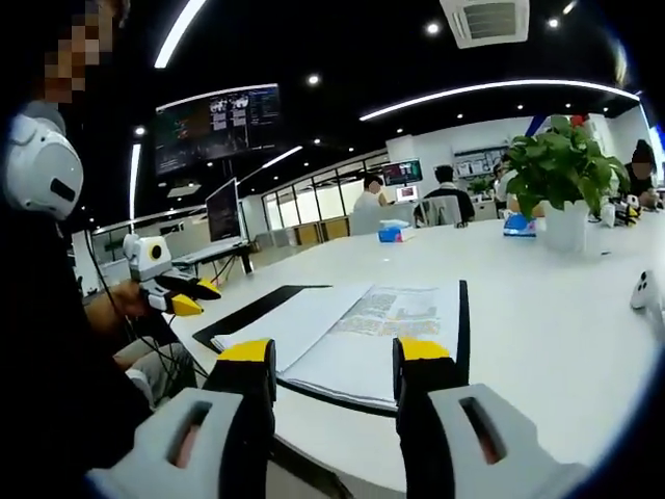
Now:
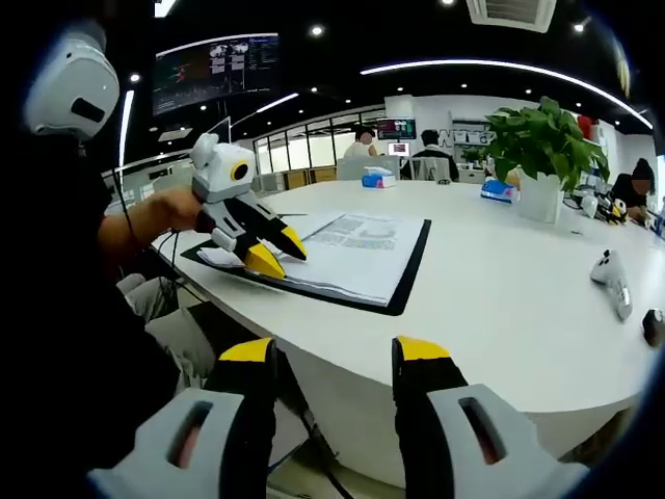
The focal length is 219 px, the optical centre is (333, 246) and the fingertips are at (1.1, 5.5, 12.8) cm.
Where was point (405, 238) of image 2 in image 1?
[448, 315]
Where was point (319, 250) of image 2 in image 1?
[354, 344]
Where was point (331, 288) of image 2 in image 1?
[377, 401]
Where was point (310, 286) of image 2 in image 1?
[349, 398]
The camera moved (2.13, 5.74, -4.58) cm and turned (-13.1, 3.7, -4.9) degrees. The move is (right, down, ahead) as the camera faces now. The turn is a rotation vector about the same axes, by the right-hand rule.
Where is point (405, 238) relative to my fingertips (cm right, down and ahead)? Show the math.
Match in image 1: (448, 315)
Lens distortion: too large to triangulate
Estimated depth ≈ 34.9 cm
Right of the camera ≈ 12.0 cm
Down from the camera ≈ -1.4 cm
From the fingertips = (right, down, depth) − fingertips = (12.0, -1.4, 34.9) − (1.1, 5.5, 12.8) = (10.9, -6.9, 22.1) cm
If I closed now, would that point be between the fingertips? no
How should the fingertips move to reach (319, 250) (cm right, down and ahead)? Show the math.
Match in image 1: (354, 344)
Lens distortion: too large to triangulate
Estimated depth ≈ 33.4 cm
Right of the camera = (x − centre x) × depth / focal length = (319 − 333) × 33.4 / 219 = -2.1 cm
Down from the camera = (y − centre y) × depth / focal length = (250 − 246) × 33.4 / 219 = 0.6 cm
From the fingertips = (right, down, depth) − fingertips = (-2.1, 0.6, 33.4) − (1.1, 5.5, 12.8) = (-3.2, -4.9, 20.6) cm
If I closed now, would that point be between the fingertips? no
